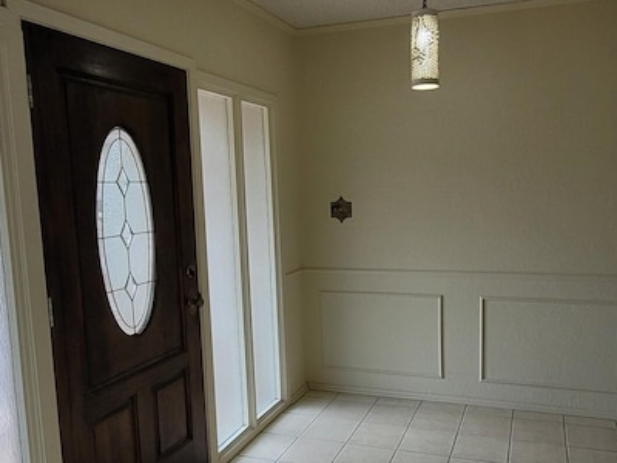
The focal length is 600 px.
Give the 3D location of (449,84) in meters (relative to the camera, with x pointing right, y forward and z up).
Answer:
(0.89, 3.97, 0.94)

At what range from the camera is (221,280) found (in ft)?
10.9

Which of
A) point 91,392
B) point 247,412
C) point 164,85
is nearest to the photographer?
point 91,392

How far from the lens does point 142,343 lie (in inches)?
101

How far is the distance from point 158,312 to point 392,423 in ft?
6.04

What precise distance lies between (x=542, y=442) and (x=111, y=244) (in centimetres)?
267

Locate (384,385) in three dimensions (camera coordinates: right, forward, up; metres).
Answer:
(0.54, 4.29, -1.09)

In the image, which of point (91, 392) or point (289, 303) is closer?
point (91, 392)

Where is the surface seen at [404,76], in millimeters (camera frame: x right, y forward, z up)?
(625, 4052, 1011)

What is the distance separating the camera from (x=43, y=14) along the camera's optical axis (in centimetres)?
204

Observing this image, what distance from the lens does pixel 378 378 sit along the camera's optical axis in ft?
14.1

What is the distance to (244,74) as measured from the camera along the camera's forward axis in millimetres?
3529

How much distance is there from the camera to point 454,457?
3.31m

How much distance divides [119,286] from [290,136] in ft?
6.72

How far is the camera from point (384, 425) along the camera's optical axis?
3.77 metres

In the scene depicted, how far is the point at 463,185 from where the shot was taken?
3.98m

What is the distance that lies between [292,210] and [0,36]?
2.53 m

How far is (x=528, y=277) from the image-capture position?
391 centimetres

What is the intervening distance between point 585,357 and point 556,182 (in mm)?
1104

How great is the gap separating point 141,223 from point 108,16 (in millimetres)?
845

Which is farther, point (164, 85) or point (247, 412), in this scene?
point (247, 412)

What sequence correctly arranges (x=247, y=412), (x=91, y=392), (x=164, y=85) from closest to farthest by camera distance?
(x=91, y=392) → (x=164, y=85) → (x=247, y=412)
